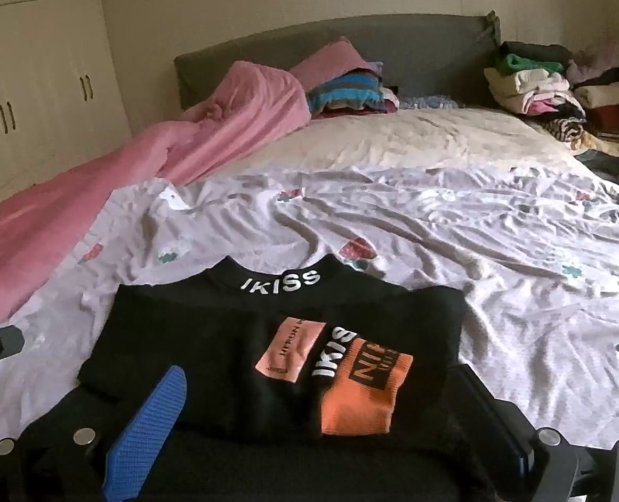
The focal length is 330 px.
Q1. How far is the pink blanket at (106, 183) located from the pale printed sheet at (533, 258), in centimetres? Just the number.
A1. 88.5

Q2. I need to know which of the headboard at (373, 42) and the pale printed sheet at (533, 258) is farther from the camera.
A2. headboard

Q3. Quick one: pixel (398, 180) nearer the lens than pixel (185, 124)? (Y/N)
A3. Y

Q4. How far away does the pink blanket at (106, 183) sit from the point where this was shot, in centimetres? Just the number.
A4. 69.8

